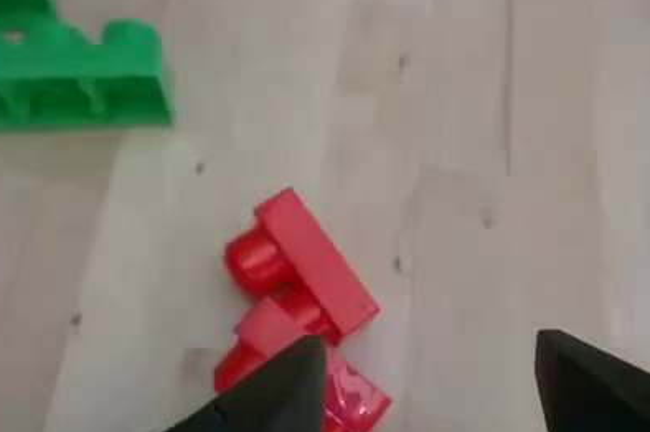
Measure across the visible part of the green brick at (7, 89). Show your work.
Actual span ≈ 3.9 cm
Endpoints: (6, 39), (8, 130)
Span in pixels = sqrt((8 - 6)^2 + (130 - 39)^2) = 91 px
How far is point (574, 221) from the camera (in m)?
0.26
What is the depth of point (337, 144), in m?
0.25
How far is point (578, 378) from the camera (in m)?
0.08
